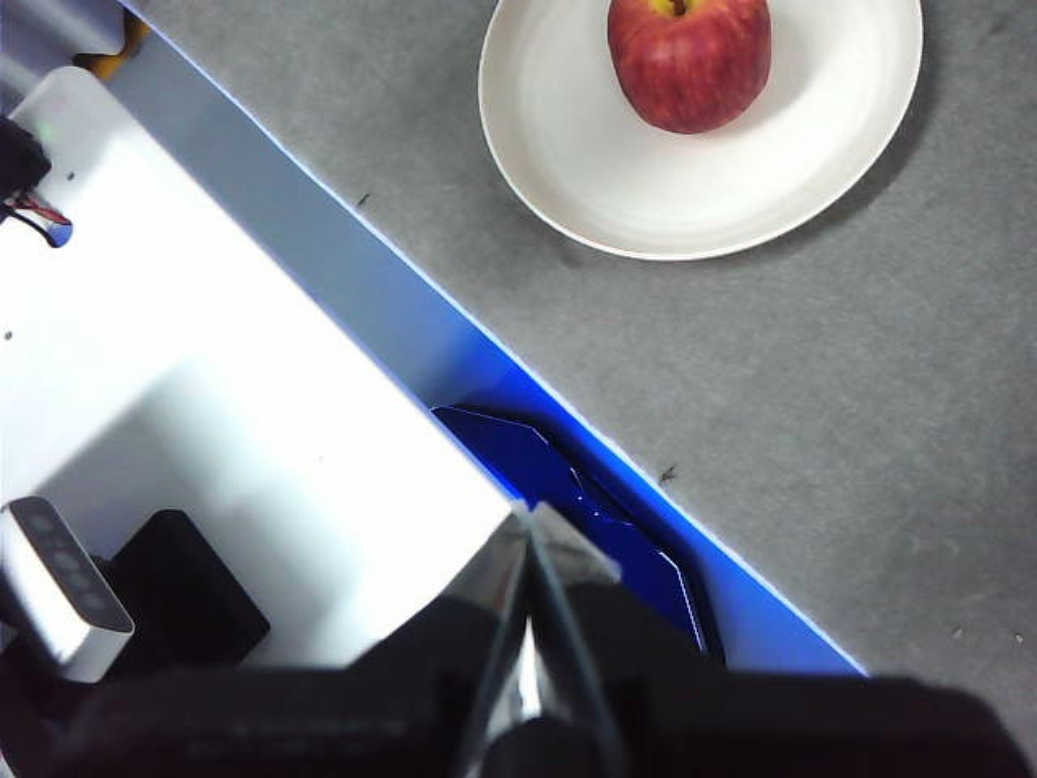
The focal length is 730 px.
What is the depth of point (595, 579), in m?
0.10
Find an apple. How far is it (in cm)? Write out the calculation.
Position in the image: (689, 57)
Edge pixels: (614, 67), (768, 67)
Apparent size = 768 - 614 = 154 px
True size ~ 6.6 cm
Distance from the camera = focal length * true size / apparent size = 730 * 6.6 / 154 = 31.3 cm
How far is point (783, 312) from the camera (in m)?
0.33
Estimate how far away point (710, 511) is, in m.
0.32
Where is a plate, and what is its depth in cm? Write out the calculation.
Position in the image: (627, 187)
Edge pixels: (485, 130), (895, 130)
Apparent size = 895 - 485 = 410 px
True size ~ 19.1 cm
Distance from the camera = focal length * true size / apparent size = 730 * 19.1 / 410 = 34.0 cm
